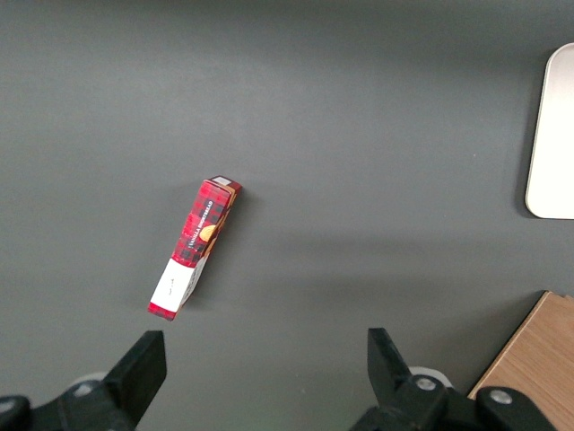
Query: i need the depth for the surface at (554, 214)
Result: 56.3 centimetres
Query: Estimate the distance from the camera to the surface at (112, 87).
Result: 52.1 centimetres
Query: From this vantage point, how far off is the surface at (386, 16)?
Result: 50.9 centimetres
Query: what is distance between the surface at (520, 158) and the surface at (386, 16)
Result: 30.5 centimetres
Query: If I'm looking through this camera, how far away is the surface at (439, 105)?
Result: 53.2 centimetres
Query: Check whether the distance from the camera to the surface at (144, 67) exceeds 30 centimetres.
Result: Yes
